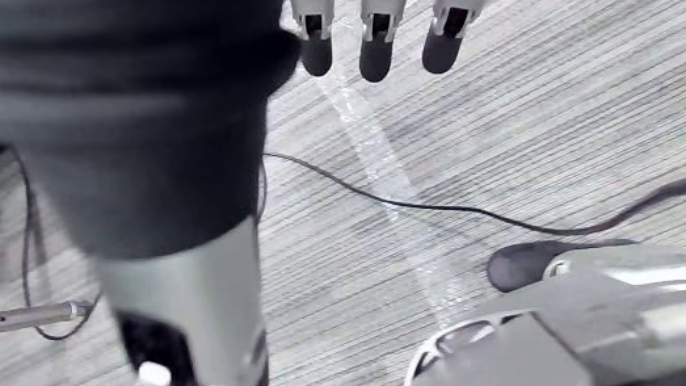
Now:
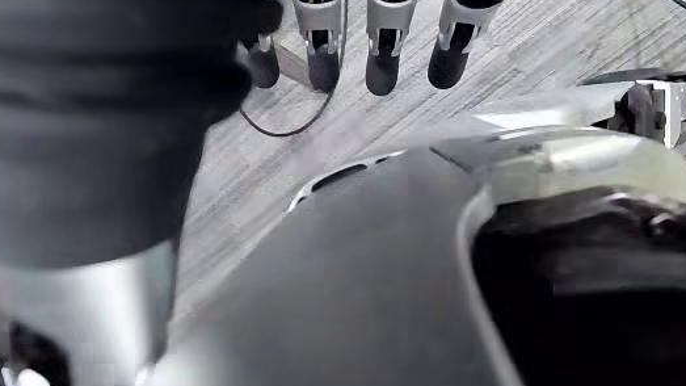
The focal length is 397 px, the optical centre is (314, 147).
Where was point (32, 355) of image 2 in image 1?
on the gripper
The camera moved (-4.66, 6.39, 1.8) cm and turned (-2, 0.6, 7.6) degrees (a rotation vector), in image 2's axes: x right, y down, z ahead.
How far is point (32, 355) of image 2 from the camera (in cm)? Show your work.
Match in image 1: it moves with the camera, so can't triangulate
Depth by eye ~ 6.9 cm
